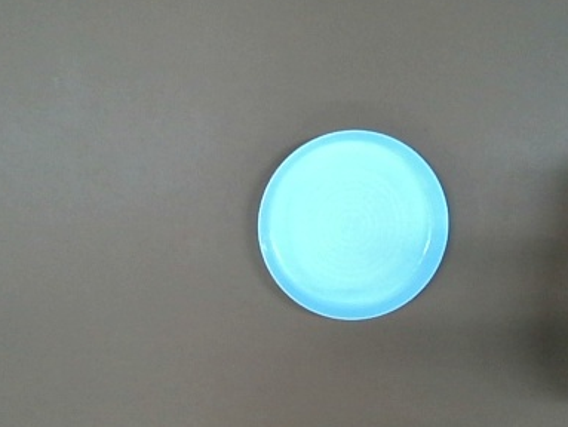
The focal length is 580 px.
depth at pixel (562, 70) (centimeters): 57.6
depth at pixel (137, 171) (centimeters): 58.2
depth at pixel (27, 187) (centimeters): 58.3
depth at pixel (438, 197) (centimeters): 56.6
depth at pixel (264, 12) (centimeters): 57.6
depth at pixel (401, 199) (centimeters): 57.3
